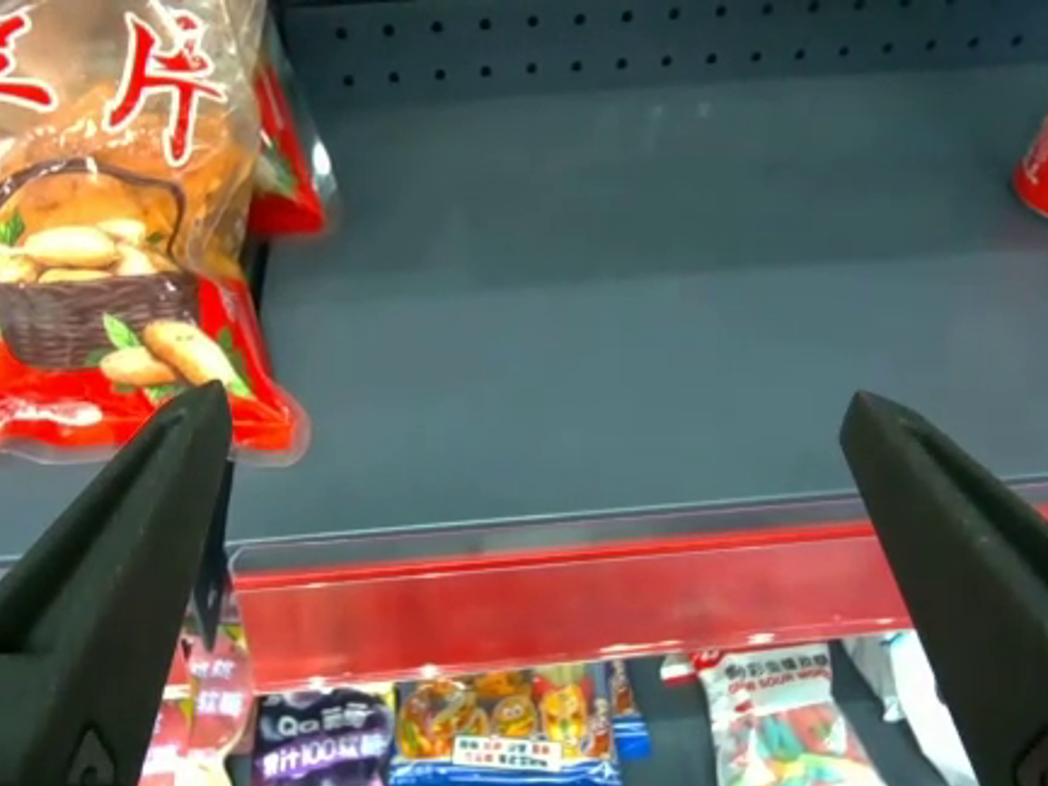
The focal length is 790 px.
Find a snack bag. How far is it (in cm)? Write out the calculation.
Pixel: (502, 729)
Endpoints: (398, 732), (611, 732)
Span in the image = 611 - 398 = 213 px
Real span: about 14.7 cm
Depth = focal length * real span / span in the image = 790 * 14.7 / 213 = 54.5 cm
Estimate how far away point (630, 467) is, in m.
0.25
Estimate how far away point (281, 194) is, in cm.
33.3
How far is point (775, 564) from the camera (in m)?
0.23
